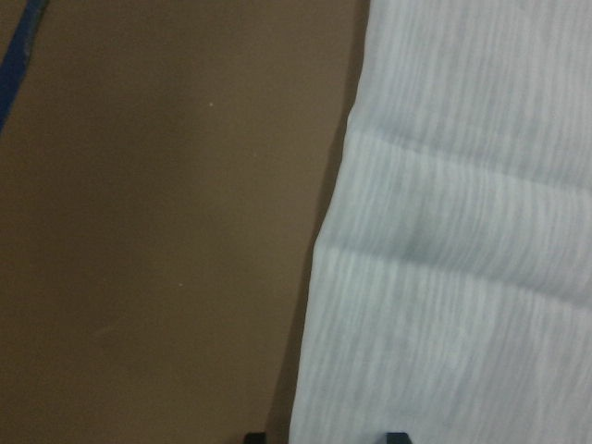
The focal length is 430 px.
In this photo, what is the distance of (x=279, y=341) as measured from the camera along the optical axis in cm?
15.4

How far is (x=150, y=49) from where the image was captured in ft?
0.53

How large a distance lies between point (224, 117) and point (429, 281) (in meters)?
0.10

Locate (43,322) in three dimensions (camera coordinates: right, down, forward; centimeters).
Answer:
(-8.9, 3.5, 15.2)

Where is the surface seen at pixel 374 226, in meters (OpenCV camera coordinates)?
(0.028, 0.001, 0.154)

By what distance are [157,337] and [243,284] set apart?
0.117ft

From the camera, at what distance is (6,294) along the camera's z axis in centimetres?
15.2

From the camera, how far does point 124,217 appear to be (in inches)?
6.12

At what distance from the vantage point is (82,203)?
15.6cm

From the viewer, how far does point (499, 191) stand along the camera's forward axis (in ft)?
0.52

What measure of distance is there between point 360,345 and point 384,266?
0.095 ft

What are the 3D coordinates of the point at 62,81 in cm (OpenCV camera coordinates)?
(-8.6, -5.3, 15.8)

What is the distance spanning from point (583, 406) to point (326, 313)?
0.10 metres

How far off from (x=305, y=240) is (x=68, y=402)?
0.10 meters

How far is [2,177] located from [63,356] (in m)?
0.07

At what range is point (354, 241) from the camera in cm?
15.4

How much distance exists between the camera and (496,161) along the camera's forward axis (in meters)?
0.16

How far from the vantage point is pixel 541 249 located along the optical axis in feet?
0.51
